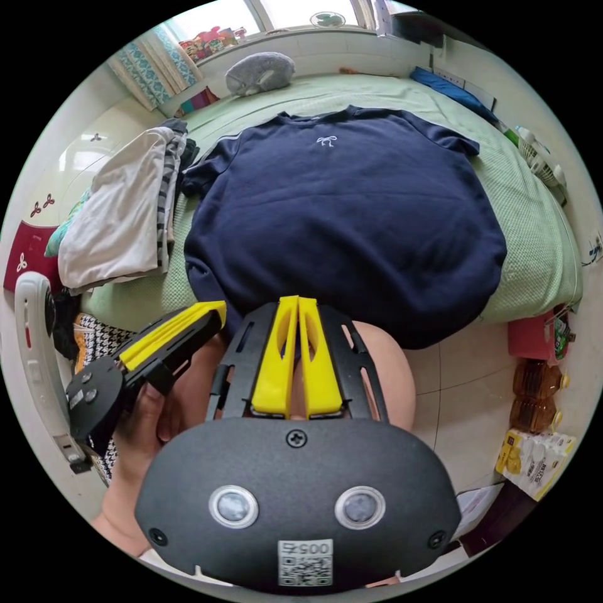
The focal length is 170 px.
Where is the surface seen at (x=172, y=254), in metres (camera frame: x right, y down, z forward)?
(-0.244, -0.096, 0.264)

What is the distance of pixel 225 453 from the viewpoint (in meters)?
0.039

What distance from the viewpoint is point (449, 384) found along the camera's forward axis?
1.655ft

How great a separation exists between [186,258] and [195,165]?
29.5 centimetres

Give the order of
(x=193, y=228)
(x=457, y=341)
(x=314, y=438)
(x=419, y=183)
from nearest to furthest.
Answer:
(x=314, y=438), (x=419, y=183), (x=193, y=228), (x=457, y=341)

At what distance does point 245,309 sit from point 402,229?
21.6 centimetres

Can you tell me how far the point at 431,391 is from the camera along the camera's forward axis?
520 mm

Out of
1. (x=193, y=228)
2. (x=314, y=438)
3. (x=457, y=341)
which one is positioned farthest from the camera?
(x=457, y=341)

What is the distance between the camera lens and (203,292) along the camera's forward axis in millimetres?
218

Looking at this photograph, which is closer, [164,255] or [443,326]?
[443,326]

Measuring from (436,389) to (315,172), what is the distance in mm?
779

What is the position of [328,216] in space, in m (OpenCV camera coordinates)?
(0.031, -0.109, 0.194)

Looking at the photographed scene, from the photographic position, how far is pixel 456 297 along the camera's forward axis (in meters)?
0.158

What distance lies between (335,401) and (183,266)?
30.6 centimetres

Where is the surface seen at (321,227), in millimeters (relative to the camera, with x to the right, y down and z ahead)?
(22, -93, 193)

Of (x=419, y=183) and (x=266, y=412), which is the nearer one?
(x=266, y=412)

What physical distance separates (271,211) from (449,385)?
81.5 cm

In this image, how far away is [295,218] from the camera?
20.4 centimetres

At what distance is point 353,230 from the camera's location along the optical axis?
18.5 cm

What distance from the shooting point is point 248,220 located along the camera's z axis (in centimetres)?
22.1

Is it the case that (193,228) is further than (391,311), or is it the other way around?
(193,228)

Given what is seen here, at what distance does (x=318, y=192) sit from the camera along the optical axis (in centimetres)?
20.9

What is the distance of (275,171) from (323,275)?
0.206 metres
